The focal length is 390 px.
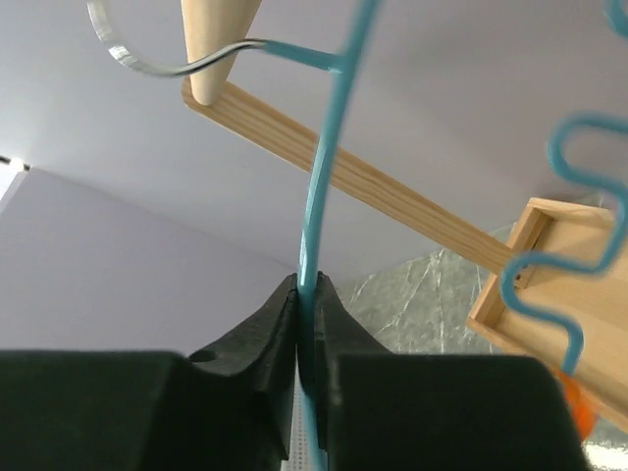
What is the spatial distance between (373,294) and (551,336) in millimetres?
506

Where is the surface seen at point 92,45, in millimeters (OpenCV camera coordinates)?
(-344, -282, 574)

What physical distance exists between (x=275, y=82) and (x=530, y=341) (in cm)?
54.0

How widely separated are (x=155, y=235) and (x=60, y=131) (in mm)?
326

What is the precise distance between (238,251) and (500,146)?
30.43 inches

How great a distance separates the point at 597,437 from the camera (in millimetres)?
459

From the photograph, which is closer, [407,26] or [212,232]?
[407,26]

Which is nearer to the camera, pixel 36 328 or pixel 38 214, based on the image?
pixel 36 328

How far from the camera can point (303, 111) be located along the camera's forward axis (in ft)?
1.957

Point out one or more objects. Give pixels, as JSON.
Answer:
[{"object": "hanger", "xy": [324, 177]}]

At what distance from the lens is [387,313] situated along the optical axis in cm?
92.9

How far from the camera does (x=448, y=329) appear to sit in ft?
2.415

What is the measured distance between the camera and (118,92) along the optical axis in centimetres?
65.3

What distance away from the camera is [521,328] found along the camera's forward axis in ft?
1.958

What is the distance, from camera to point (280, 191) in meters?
0.818

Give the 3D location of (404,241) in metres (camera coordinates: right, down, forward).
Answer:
(0.189, 0.020, 0.876)

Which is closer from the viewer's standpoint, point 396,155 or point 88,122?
point 396,155

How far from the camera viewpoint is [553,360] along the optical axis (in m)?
0.534
